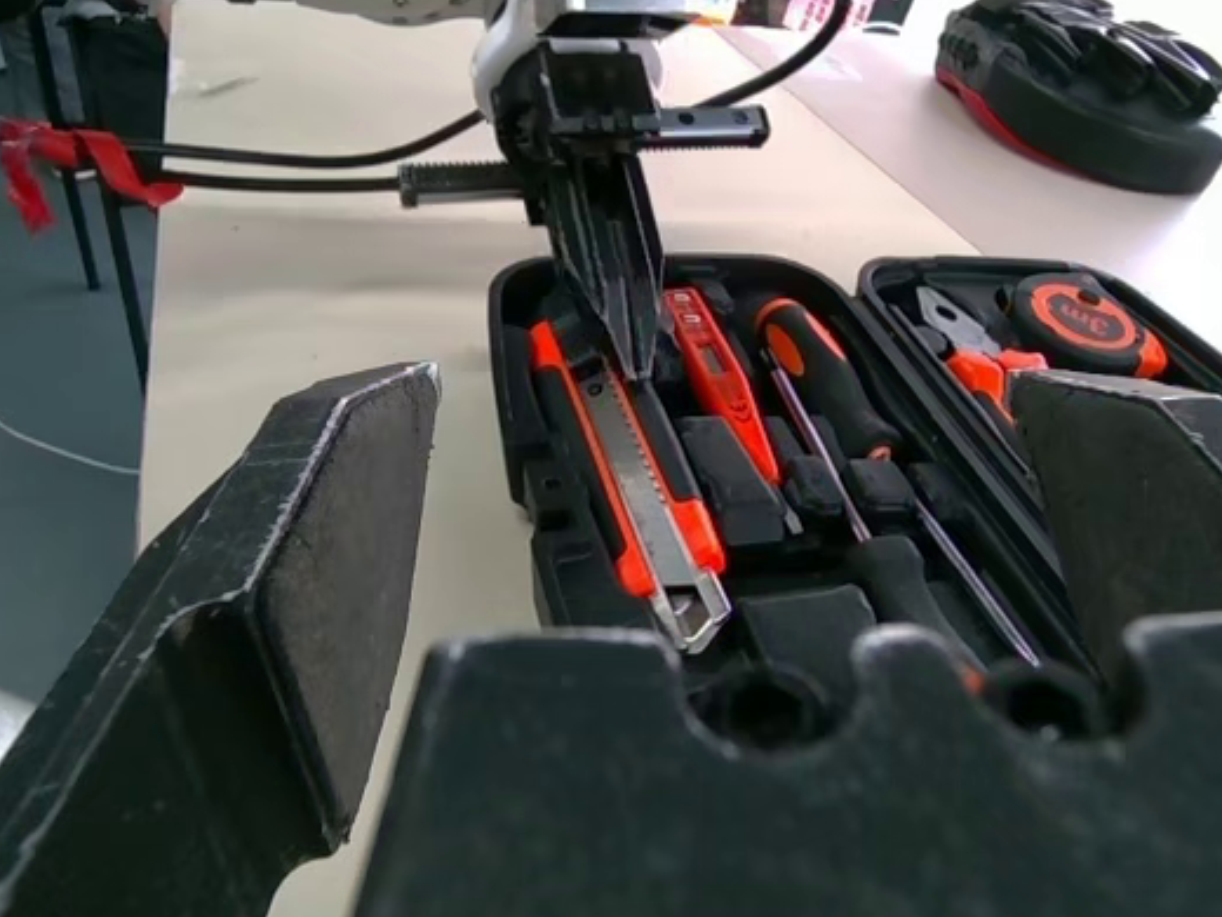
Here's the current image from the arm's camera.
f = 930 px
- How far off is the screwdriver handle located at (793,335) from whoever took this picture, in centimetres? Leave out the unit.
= 32
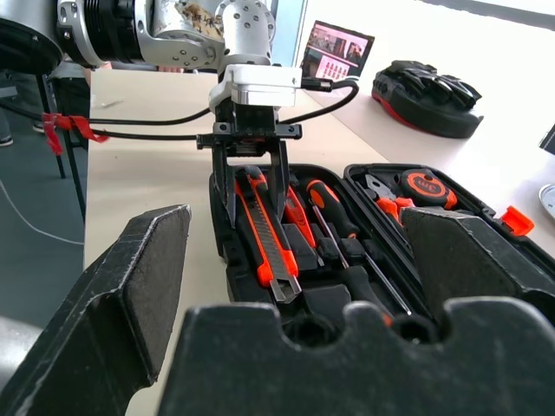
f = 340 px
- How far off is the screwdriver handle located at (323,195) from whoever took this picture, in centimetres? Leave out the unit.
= 32
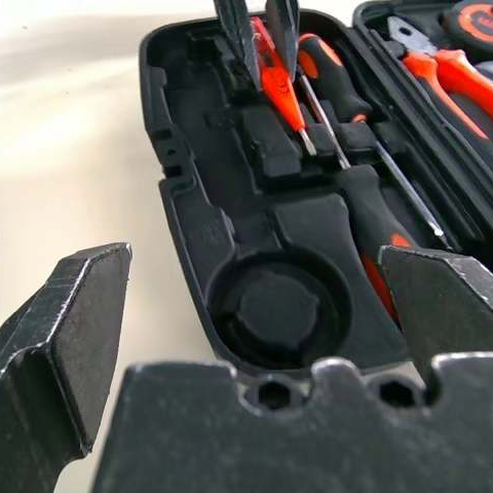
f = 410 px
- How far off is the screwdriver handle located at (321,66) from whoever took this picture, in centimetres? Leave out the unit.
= 24
